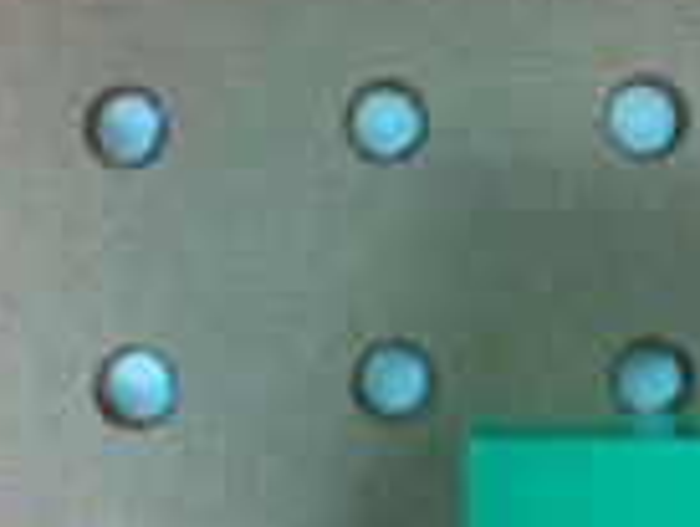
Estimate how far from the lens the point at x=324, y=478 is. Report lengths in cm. 15.3 centimetres.
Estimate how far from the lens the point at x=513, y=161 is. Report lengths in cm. 15.2 centimetres.
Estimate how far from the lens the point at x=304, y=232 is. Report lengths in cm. 15.3 centimetres.
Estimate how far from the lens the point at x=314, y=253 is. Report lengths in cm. 15.3 centimetres.
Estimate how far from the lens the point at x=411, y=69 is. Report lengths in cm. 15.2 centimetres.
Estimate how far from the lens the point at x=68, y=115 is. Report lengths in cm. 15.5 centimetres.
